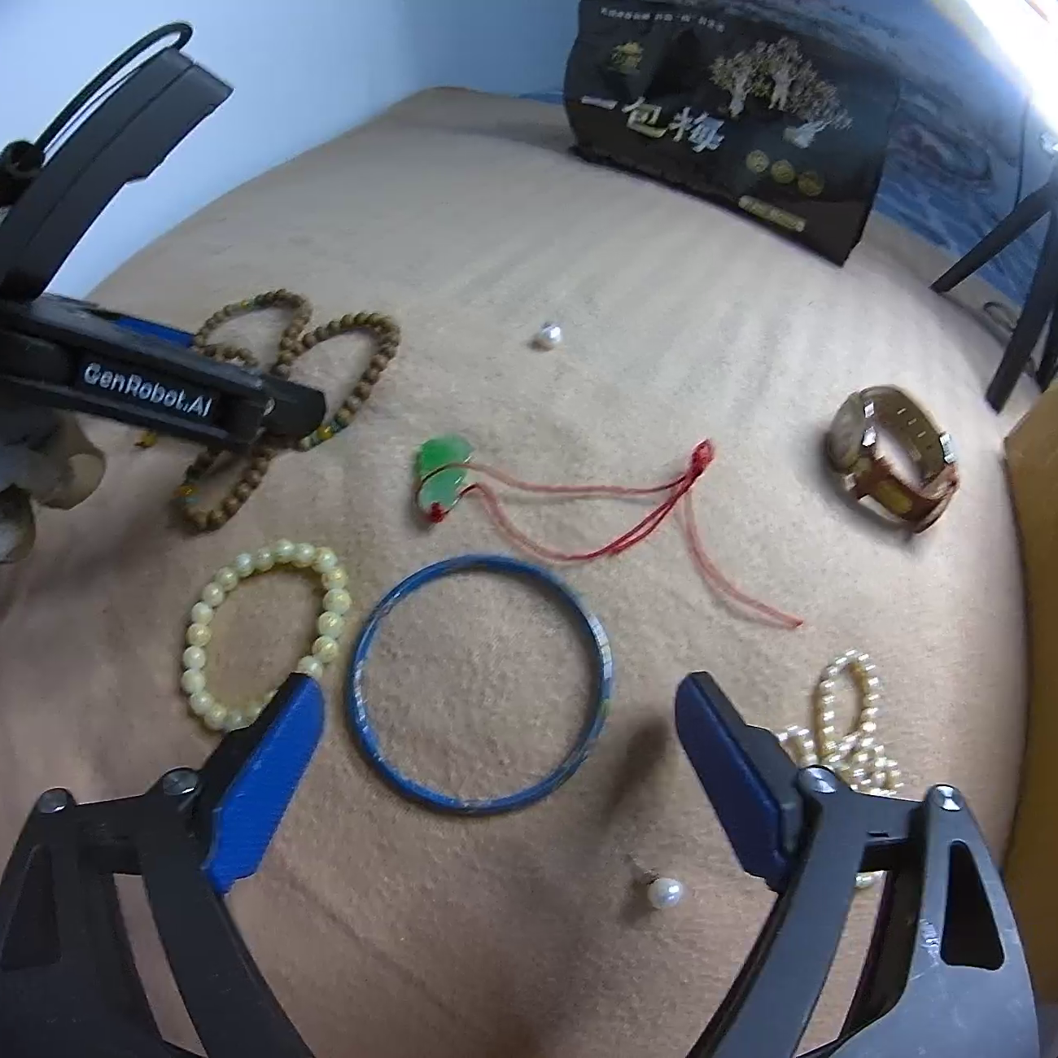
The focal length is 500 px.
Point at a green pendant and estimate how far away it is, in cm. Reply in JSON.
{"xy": [439, 494], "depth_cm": 15.6}
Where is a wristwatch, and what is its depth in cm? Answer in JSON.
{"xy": [859, 424], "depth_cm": 14.3}
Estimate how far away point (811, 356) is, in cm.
18.6
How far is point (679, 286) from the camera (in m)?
0.210
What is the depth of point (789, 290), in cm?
21.3
